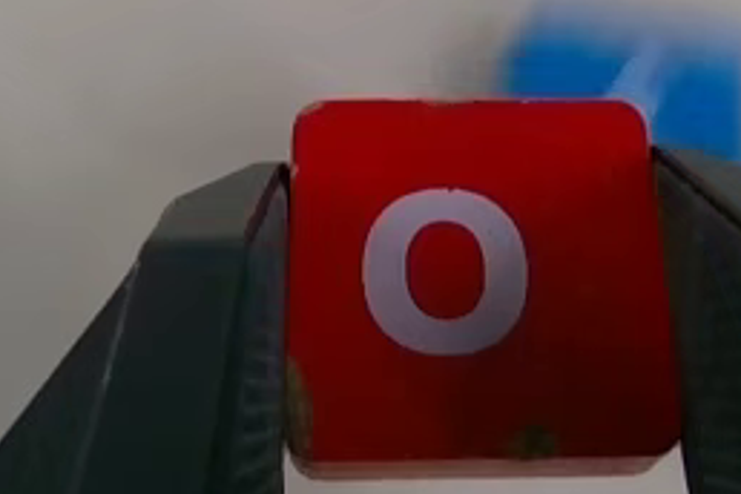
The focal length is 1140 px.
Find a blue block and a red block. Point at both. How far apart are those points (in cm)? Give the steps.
Blue block: at (687, 67), depth: about 15.9 cm
Red block: at (475, 248), depth: about 9.6 cm
Difference in the image plane: about 3.7 cm
Depth difference = 15.9 - 9.6 = 6.3 cm
Straight-line distance = sqrt(difference in the image plane^2 + depth difference^2) = sqrt(3.7^2 + 6.3^2) = 7.3 cm
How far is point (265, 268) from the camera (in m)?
0.082
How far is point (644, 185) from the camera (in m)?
0.099
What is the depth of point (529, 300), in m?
0.095
